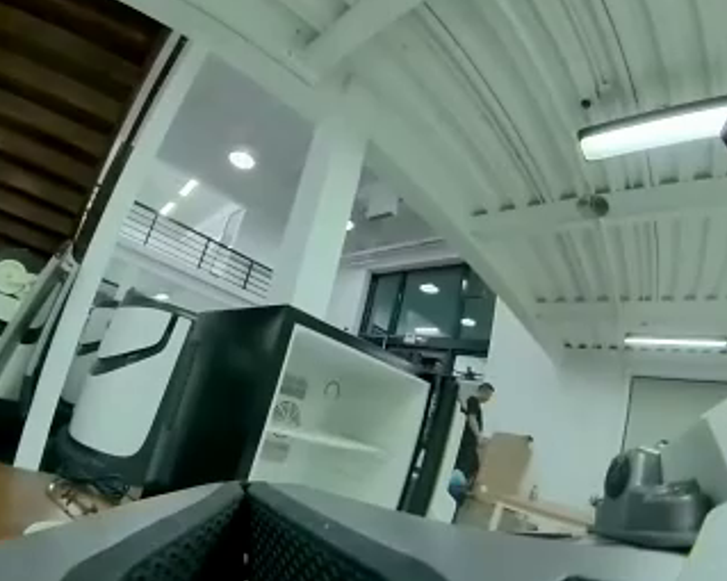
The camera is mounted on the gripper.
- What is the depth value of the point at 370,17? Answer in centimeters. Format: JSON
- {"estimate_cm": 217.5}
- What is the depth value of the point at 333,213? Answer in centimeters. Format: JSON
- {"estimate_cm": 257.4}
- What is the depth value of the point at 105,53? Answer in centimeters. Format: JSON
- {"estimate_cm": 217.8}
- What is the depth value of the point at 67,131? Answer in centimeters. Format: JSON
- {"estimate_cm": 237.3}
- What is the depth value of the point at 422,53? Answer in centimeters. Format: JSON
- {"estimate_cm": 263.8}
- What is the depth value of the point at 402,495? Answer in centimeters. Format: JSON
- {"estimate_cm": 97.2}
